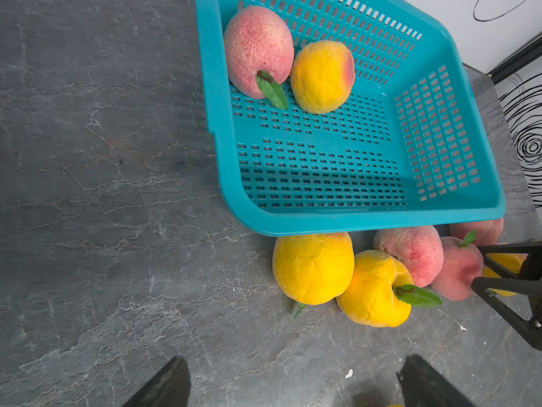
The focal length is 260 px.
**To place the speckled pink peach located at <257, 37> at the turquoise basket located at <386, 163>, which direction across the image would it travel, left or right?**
Right

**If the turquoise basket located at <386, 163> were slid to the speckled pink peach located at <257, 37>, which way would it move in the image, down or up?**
Up

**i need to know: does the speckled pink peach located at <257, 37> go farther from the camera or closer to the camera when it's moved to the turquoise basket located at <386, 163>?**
Farther

